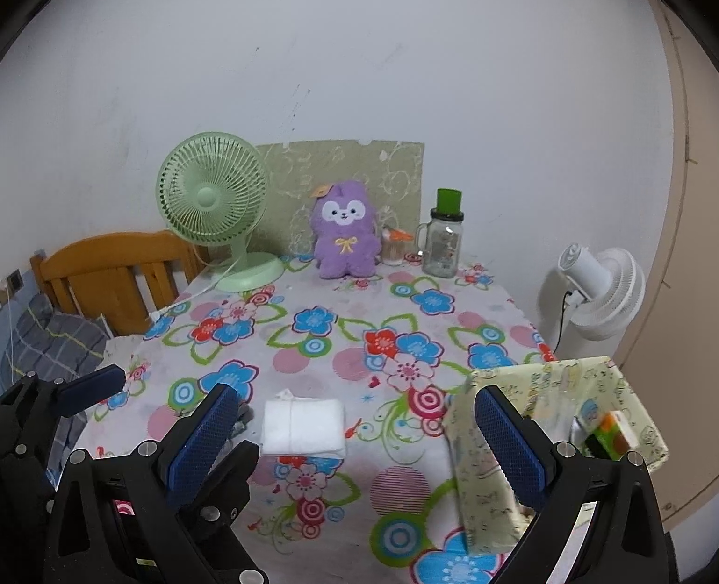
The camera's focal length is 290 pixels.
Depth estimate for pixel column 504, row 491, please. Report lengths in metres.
0.136 m

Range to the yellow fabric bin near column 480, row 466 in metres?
0.178 m

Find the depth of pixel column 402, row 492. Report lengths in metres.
0.225 m

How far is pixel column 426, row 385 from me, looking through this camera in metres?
0.349 m

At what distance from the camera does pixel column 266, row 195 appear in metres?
0.475 m

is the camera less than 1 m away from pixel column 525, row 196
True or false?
true

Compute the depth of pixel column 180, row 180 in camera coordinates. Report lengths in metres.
0.406 m

